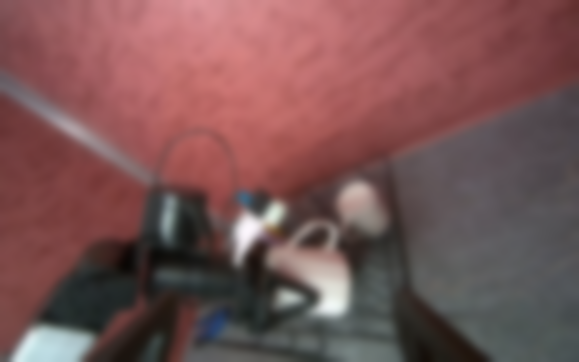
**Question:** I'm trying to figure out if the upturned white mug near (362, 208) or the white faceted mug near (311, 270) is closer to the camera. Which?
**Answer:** the white faceted mug

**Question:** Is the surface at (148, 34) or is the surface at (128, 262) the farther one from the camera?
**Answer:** the surface at (148, 34)

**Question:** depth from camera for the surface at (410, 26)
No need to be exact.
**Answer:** approx. 392 millimeters

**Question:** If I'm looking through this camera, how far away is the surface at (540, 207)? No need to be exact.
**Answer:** approx. 340 millimeters

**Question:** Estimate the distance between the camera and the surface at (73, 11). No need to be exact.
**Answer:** approx. 450 millimeters

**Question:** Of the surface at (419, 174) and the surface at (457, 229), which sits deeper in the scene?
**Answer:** the surface at (419, 174)

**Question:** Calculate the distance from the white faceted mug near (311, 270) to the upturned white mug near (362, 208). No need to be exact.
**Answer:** approx. 180 millimeters

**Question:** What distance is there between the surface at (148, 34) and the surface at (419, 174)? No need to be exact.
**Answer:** approx. 666 millimeters

